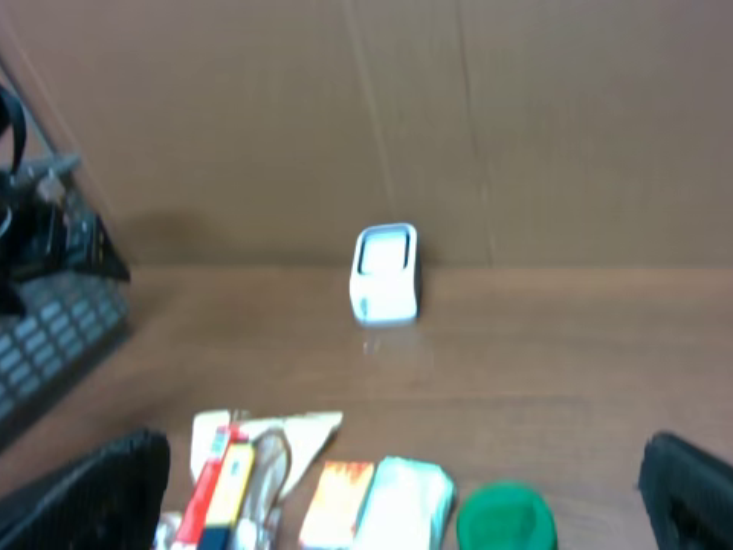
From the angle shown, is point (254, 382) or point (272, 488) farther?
point (254, 382)

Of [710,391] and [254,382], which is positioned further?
[254,382]

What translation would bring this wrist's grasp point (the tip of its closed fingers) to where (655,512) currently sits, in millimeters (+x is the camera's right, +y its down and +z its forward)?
(45, 9, -9)

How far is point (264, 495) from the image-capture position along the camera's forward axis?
0.463 metres

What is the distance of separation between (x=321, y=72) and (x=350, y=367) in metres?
0.400

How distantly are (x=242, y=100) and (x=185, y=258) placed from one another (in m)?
0.398

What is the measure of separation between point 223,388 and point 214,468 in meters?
0.189

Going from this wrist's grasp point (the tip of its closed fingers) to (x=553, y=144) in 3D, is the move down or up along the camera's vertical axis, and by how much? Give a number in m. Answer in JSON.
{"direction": "up", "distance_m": 0.201}

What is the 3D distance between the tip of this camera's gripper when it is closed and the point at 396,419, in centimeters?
45.7

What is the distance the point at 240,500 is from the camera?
0.444 m

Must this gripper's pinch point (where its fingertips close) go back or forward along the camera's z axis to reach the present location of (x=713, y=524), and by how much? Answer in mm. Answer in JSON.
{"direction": "back", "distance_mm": 25}

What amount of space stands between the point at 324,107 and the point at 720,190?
20.75 inches

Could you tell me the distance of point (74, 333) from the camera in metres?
0.724

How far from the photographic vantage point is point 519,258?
71.9 cm

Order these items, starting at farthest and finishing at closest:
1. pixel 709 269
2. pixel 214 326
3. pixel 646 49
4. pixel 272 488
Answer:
pixel 214 326 > pixel 709 269 > pixel 646 49 > pixel 272 488

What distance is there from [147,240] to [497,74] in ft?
2.572

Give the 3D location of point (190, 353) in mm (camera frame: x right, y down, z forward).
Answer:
(-255, 115, 746)

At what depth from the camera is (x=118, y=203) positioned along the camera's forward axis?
102.8cm

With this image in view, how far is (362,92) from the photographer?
67.4cm

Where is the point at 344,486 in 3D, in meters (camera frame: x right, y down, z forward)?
(-0.019, 0.191, 0.450)

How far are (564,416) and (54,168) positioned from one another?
0.708 meters

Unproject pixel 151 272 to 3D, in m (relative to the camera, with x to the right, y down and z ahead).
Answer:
(-0.430, -0.005, 1.036)

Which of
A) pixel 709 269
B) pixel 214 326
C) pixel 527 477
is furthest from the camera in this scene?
pixel 214 326

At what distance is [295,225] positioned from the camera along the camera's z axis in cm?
86.0

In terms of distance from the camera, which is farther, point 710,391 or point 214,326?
point 214,326

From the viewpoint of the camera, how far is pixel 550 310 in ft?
2.035

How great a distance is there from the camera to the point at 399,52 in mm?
625
